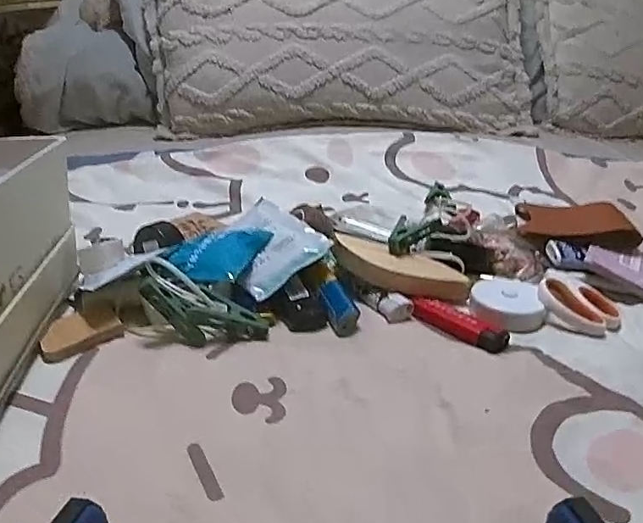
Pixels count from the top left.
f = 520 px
Prompt: At what distance from the camera does the surface at [95, 301] appear? (Unit: centimetres) Number only.
Response: 33.7

Prompt: Of the surface at [507, 490] and the surface at [401, 177], which sits deeper in the scene?
Response: surface at [401, 177]

Prompt: Check which of the surface at [193, 68] and the surface at [21, 468] is farther from the camera.
Response: surface at [193, 68]

Prompt: Distance between the surface at [401, 177] and the surface at [411, 314] please
(Unit: centimetres) Number only.
Response: 24.5

Prompt: which one is more distant the surface at [640, 2] or the surface at [411, 314]
Response: surface at [640, 2]

Prompt: So how far is the surface at [95, 301] from the surface at [193, 68]? (Unit: centimetres) Number only.
Response: 59.1

